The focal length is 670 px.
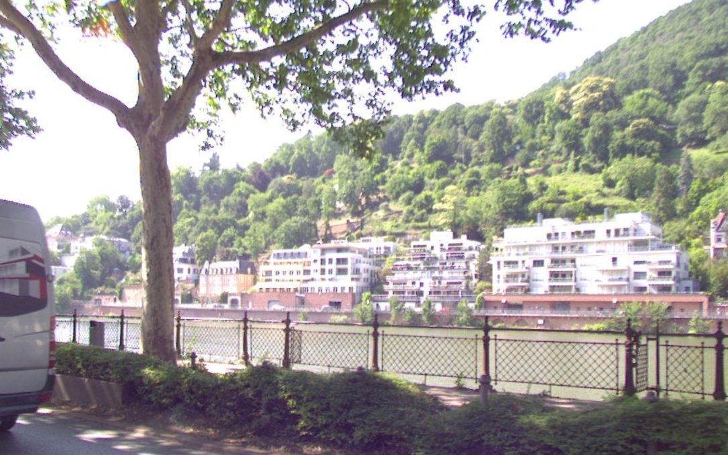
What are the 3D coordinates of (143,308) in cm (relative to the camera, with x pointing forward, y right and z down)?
(1188, -405, 144)

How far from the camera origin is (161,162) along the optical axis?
472 inches

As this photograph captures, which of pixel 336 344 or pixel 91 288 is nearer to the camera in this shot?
pixel 91 288

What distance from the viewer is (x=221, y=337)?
16441mm

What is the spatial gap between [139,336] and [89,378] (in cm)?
564

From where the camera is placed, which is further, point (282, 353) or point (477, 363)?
point (282, 353)

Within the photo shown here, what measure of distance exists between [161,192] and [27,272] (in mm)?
6083

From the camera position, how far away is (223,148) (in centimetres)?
2014

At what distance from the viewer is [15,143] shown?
96.4 ft

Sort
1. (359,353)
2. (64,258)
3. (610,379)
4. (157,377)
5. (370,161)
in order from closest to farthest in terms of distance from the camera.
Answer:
(64,258)
(157,377)
(610,379)
(359,353)
(370,161)

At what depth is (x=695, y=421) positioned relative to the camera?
31.1 ft

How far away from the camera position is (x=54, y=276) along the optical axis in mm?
6241

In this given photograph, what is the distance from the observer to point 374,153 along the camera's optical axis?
19415 mm

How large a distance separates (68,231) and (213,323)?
10325 millimetres

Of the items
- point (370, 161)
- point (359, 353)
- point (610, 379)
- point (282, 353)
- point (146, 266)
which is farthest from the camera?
point (370, 161)

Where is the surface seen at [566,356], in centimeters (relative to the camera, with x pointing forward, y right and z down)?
(1124, 322, 204)

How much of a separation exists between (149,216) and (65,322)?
19.0 ft

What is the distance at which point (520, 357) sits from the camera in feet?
38.3

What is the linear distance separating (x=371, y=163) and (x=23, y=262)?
14.0m

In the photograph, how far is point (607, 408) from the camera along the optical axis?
34.4ft

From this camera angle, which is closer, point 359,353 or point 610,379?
point 610,379

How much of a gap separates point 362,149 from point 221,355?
7.05m

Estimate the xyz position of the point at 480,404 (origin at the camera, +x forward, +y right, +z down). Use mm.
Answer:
(10555, 1780, 2671)
